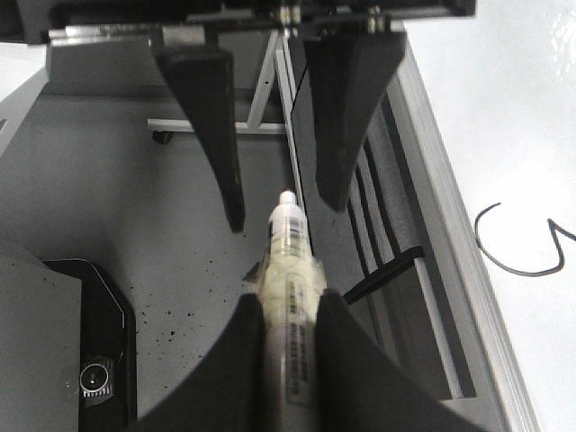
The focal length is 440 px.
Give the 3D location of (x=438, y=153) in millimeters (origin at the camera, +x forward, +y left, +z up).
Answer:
(371, -123, 45)

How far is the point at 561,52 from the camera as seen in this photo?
1.059ft

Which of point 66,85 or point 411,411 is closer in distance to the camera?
point 411,411

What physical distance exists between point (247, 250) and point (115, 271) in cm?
32.4

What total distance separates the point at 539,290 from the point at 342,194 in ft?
0.658

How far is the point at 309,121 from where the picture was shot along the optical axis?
0.740 metres

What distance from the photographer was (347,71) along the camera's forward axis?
0.151m

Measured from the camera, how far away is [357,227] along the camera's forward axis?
0.566 m

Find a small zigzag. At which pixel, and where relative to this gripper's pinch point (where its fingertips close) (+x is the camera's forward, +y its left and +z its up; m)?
[561, 263], offset (0.177, -0.178, -0.006)

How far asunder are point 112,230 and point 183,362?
376mm

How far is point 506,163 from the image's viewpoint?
1.094 ft

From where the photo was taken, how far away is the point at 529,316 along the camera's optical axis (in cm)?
30.1

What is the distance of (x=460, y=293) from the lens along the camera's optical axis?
347mm

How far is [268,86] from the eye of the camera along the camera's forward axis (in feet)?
3.582

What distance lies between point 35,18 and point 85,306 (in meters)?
0.863

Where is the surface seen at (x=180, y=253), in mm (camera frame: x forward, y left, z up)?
(1128, 285, -120)

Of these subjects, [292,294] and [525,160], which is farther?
[525,160]
